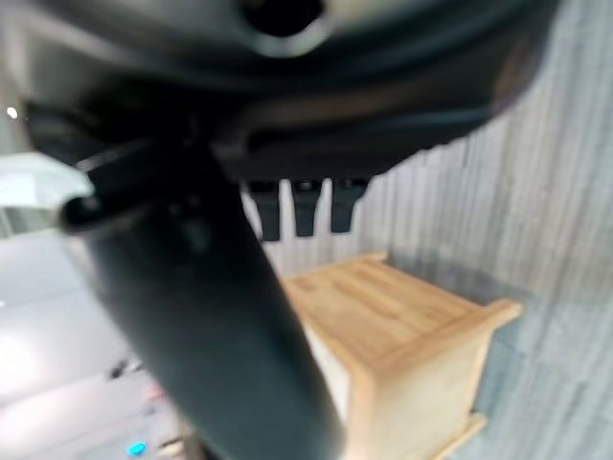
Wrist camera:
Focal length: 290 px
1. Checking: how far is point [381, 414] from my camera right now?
It's roughly 496 mm from the lens.
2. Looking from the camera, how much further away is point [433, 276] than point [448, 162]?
About 127 mm.
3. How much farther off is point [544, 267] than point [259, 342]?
Roughly 537 mm.
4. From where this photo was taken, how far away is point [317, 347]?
I'd say 565 mm.
